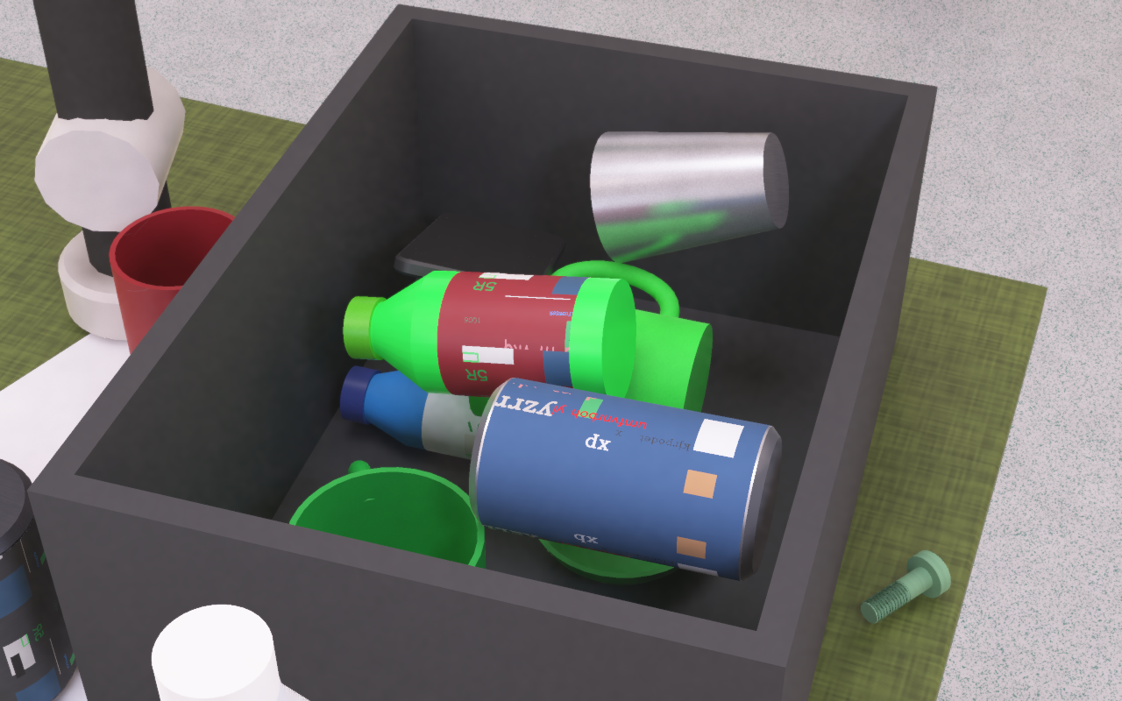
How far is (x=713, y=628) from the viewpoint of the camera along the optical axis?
24.22 inches

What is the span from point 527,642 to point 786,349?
1.302 feet

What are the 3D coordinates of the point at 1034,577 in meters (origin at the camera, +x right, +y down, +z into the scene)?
(0.469, 0.225, 1.698)

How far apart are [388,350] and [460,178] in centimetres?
23.1

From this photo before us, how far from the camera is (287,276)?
33.34 inches

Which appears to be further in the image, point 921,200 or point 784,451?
point 921,200

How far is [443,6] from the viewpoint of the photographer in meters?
2.567

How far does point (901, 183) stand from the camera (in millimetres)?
826

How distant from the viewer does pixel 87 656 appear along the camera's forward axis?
0.731 metres

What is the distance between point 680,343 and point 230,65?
5.731 ft

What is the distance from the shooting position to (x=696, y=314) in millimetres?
1015

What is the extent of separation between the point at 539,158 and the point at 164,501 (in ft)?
1.266

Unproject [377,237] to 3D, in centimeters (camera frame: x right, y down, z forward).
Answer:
(-10.3, -6.3, 96.1)

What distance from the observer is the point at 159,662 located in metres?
0.426

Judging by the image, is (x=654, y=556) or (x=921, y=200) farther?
(x=921, y=200)

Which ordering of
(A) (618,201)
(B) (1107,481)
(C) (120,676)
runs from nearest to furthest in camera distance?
1. (C) (120,676)
2. (A) (618,201)
3. (B) (1107,481)

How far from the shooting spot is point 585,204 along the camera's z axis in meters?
0.993
